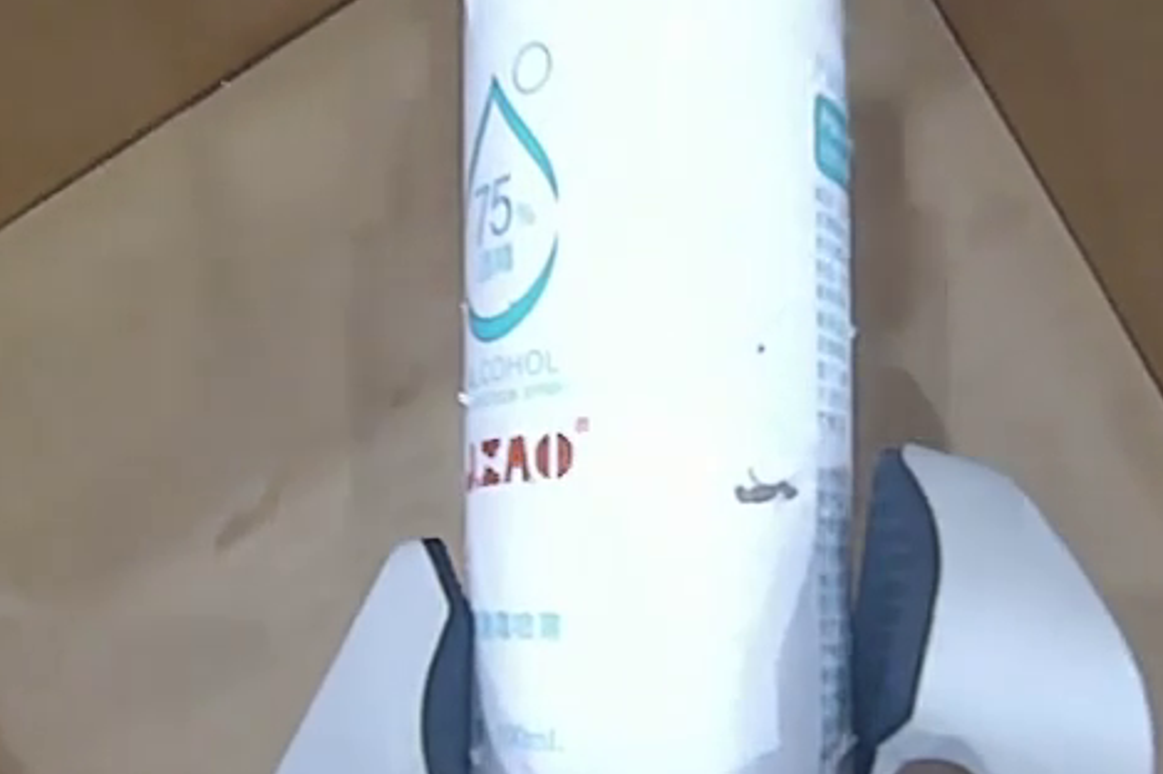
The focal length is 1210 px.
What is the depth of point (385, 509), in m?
0.197
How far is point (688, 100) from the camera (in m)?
0.102
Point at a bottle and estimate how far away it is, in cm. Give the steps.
Position in the image: (653, 8)
Edges: (467, 222), (846, 219)
Span in pixels = sqrt((846 - 467)**2 + (222 - 219)**2) = 379 px
True span ~ 3.4 cm
Depth = focal length * true span / span in pixels = 1210 * 3.4 / 379 = 10.9 cm
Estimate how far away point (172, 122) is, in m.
0.196
